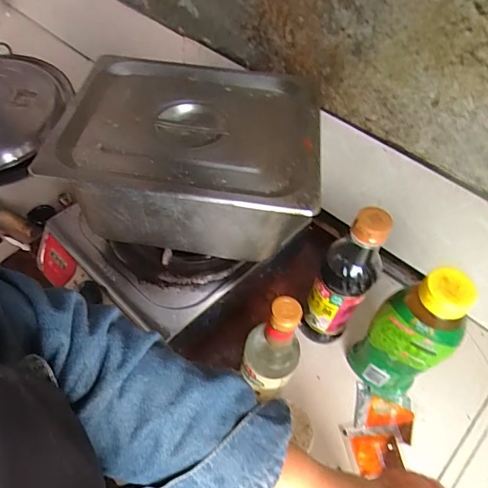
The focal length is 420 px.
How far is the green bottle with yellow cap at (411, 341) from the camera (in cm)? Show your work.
Edge pixels: (359, 378), (473, 282)
Physical size ~ 19.3 cm
Size in the image = sqrt((473 - 359)**2 + (378 - 282)**2) = 149 px
Depth = focal length * physical size / size in the image = 420 * 19.3 / 149 = 54.4 cm
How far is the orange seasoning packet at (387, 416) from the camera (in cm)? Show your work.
Edge pixels: (355, 403), (413, 422)
Physical size ~ 8.7 cm
Size in the image = sqrt((413 - 355)**2 + (422 - 403)**2) = 61 px
Depth = focal length * physical size / size in the image = 420 * 8.7 / 61 = 59.9 cm
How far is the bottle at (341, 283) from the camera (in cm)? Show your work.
Edge pixels: (384, 209), (312, 340)
Physical size ~ 20.3 cm
Size in the image = sqrt((384 - 312)**2 + (340 - 209)**2) = 149 px
Depth = focal length * physical size / size in the image = 420 * 20.3 / 149 = 57.2 cm
